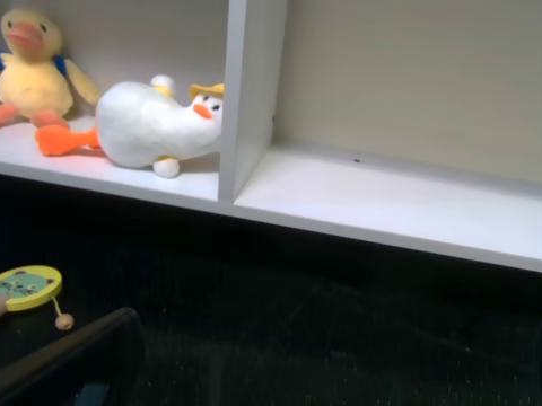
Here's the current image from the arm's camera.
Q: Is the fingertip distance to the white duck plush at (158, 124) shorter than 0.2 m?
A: no
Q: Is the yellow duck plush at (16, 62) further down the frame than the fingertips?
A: No.
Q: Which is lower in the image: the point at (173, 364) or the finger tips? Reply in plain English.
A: In the image, the point at (173, 364) appears lower than the finger tips.
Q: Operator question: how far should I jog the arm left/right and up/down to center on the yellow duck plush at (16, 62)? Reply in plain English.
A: Relative to where the gripper currently aims, the yellow duck plush at (16, 62) lies 0.313 m to the left and 0.026 m up.
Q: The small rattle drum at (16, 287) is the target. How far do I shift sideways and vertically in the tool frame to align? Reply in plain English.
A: The sideways and vertical offset from the gripper's axis to the small rattle drum at (16, 287) is 0.243 m to the left and 0.121 m down.
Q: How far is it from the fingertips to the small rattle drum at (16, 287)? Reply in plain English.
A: Measured from the fingertips, the small rattle drum at (16, 287) is 0.309 m away.
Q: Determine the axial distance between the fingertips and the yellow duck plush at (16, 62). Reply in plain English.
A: Ignoring sideways offset, the yellow duck plush at (16, 62) is ahead of the fingertips along the gripper's axis by 0.319 m.
